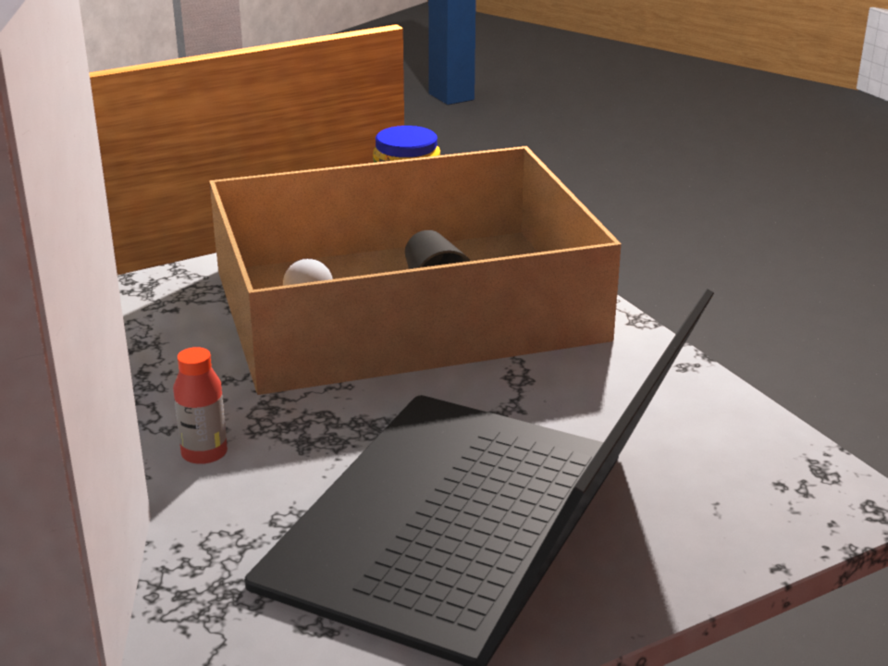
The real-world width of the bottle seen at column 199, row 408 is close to 4.3cm.
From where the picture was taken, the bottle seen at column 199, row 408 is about 119.4cm away.
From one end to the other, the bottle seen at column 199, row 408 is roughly 11.3cm.
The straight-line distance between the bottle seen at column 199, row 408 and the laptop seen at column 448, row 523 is 26.0cm.
